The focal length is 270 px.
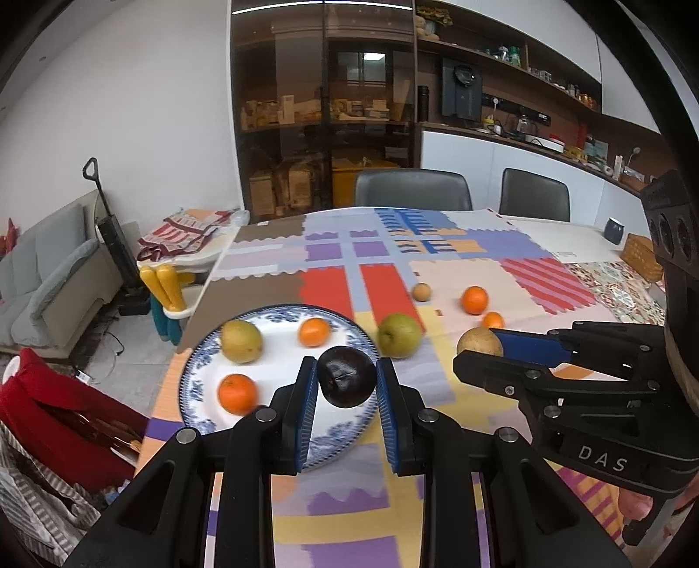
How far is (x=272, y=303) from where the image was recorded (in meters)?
0.371

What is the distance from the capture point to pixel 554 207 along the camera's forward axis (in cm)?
79.8

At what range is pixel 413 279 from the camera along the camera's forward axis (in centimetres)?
41.2

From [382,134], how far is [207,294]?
1.243 m

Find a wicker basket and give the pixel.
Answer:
(642,256)

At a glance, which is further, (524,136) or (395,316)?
(524,136)

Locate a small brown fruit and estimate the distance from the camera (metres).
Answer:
(422, 292), 0.359 metres

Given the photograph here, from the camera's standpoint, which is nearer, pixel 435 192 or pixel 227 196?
pixel 435 192

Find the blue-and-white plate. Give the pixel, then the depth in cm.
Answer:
(197,376), 25.1 cm

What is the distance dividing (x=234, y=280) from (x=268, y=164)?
3.402 ft

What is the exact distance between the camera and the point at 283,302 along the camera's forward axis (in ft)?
1.221

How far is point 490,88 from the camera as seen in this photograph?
1.126m

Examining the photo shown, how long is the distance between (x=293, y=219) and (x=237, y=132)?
2.351 ft

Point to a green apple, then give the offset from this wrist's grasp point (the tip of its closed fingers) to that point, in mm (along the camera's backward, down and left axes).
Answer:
(399, 335), offset (-134, 4, -53)

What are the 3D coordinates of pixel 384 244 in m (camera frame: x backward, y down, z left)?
(-0.512, -0.102, -0.073)

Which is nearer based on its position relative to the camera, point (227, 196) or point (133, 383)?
point (133, 383)

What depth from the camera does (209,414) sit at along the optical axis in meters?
0.217

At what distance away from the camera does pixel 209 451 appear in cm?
6.7

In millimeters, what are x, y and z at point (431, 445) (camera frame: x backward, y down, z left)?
(-70, 45, -26)

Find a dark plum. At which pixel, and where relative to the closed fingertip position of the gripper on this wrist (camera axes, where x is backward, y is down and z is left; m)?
(346, 382), offset (0.022, 0.001, 0.000)

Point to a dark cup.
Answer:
(614,230)

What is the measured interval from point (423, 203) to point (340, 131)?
2.315ft

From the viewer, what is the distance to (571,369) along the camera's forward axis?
0.246 m
